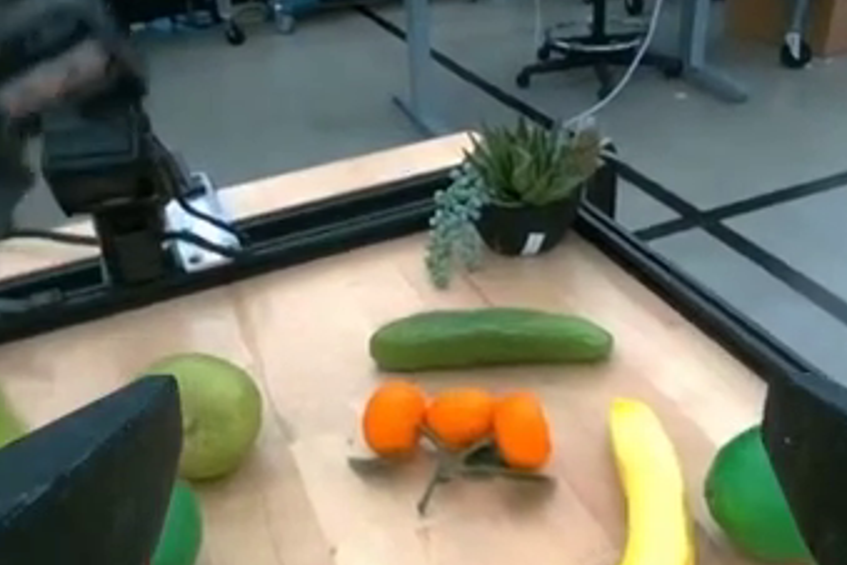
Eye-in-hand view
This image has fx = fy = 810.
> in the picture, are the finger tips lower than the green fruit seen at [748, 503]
no
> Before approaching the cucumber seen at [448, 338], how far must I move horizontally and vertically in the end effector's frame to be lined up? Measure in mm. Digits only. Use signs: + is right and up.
(26, -181)
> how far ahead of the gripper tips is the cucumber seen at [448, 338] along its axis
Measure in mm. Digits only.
396
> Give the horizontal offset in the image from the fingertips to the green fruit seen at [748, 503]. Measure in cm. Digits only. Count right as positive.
16.0
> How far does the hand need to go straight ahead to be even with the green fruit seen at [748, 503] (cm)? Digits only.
22.7
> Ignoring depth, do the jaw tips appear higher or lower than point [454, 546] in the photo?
higher
